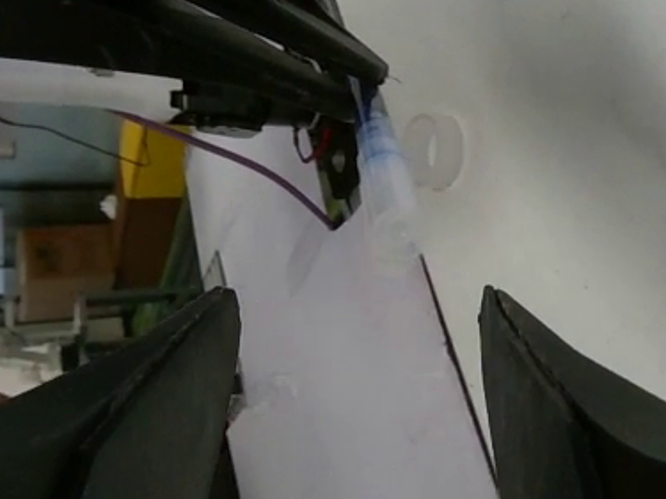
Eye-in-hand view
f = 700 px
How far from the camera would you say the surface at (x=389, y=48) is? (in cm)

53.9 centimeters.

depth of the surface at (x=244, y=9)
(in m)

Somewhere near 0.187 meters.

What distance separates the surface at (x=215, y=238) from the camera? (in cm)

Maybe 106.0 centimeters.

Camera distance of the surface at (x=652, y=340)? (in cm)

Depth: 31.7 centimeters.

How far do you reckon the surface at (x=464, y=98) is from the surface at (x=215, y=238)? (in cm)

Approximately 66.9 centimeters.

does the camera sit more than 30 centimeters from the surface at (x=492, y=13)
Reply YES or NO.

YES

